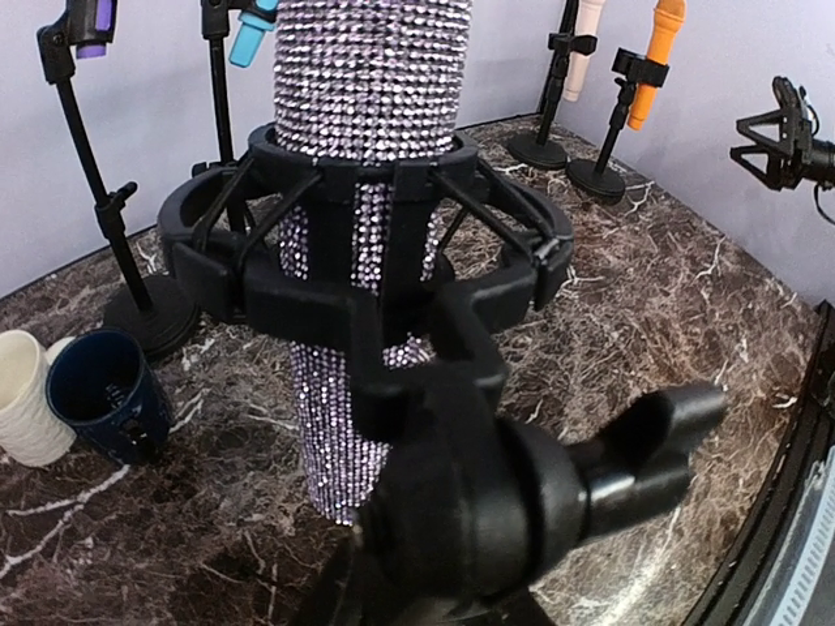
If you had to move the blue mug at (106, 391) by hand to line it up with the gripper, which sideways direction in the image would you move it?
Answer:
right
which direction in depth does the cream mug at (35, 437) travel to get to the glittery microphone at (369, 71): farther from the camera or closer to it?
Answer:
closer
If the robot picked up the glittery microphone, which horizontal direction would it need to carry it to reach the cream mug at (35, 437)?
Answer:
left
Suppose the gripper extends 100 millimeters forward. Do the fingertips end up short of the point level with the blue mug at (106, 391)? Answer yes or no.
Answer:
yes
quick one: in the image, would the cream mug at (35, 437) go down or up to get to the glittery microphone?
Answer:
up
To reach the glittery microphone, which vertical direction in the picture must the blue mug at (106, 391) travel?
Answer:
up
